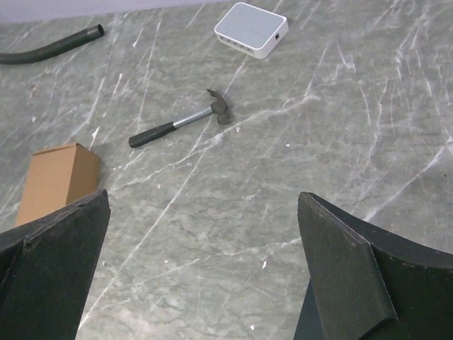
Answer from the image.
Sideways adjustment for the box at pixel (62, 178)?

left: 22 cm

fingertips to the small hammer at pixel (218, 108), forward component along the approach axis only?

28 cm

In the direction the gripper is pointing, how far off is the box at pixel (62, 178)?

20 cm

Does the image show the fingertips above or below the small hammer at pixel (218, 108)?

below

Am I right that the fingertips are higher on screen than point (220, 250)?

yes

